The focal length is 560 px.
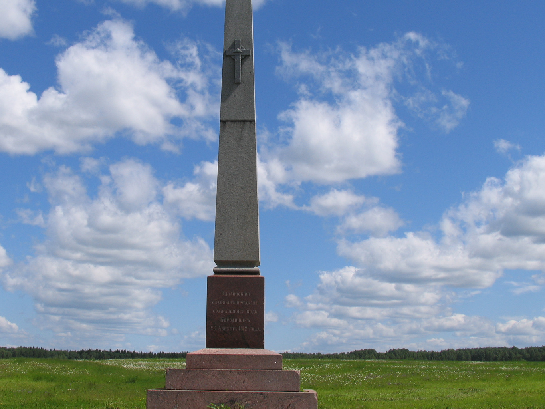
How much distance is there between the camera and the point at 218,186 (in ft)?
33.4

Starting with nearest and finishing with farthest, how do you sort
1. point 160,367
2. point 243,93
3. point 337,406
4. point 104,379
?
1. point 243,93
2. point 337,406
3. point 104,379
4. point 160,367

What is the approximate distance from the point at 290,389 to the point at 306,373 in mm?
22872

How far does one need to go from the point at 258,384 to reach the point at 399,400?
10.1 m

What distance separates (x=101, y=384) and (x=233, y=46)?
14716 millimetres

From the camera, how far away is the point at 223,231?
393 inches

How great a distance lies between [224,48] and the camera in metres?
10.8

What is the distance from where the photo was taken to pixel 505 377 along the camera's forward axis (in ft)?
88.3

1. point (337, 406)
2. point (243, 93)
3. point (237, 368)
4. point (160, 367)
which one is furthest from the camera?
point (160, 367)

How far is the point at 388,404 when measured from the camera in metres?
15.5

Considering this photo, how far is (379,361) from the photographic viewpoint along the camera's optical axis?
46660mm

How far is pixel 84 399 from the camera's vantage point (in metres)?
15.4

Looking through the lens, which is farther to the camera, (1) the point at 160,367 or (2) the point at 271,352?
(1) the point at 160,367

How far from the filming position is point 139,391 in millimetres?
18554

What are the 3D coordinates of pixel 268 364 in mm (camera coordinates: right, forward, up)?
(-82, 8716, -2416)

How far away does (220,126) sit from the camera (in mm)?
10442

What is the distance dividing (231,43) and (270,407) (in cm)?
662

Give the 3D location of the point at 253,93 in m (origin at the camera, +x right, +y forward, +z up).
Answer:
(-0.36, 10.60, 2.10)

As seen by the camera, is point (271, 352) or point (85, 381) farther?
point (85, 381)

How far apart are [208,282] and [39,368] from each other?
824 inches

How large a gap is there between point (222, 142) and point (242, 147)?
40 centimetres

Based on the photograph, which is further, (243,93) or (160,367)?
(160,367)

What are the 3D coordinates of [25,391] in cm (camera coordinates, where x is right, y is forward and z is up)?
(-793, 1786, -599)
